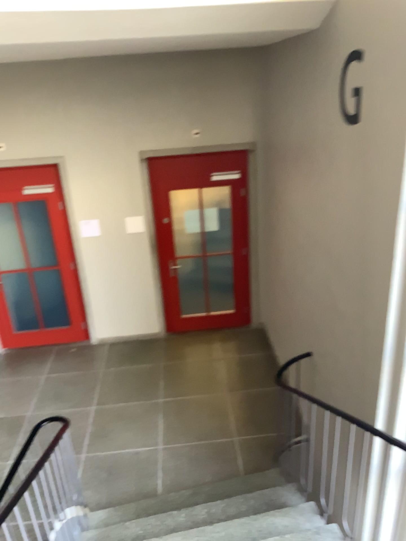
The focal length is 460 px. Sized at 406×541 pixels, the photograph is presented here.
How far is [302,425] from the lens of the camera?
139 inches

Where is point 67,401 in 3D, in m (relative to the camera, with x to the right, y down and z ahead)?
(-1.48, 1.44, 4.95)

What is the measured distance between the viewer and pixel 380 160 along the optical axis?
2.36 m

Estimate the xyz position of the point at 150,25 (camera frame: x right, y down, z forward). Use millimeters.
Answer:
(-318, -1445, 2703)

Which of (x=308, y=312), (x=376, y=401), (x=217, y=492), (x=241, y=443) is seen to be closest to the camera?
(x=376, y=401)

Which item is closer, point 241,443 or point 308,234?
point 308,234

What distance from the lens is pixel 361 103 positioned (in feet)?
8.35

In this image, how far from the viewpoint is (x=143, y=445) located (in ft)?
14.3

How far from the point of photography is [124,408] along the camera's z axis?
191 inches

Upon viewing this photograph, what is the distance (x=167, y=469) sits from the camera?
405 cm

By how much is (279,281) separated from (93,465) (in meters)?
2.59

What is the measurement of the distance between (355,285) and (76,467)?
2.94 m

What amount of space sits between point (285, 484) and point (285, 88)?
336 cm

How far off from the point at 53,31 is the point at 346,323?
8.36 feet

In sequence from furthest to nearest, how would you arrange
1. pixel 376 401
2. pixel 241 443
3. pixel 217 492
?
pixel 241 443
pixel 217 492
pixel 376 401

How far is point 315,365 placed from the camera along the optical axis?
12.8ft

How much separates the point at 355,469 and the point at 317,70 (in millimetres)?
2671

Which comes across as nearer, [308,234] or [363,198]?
[363,198]

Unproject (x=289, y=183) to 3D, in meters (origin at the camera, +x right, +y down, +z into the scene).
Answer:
(0.80, -0.79, 4.23)

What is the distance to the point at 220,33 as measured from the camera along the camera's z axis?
10.2 feet

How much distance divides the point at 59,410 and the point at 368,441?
3332mm

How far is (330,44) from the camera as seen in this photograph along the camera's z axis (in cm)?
292

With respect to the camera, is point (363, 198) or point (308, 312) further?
point (308, 312)
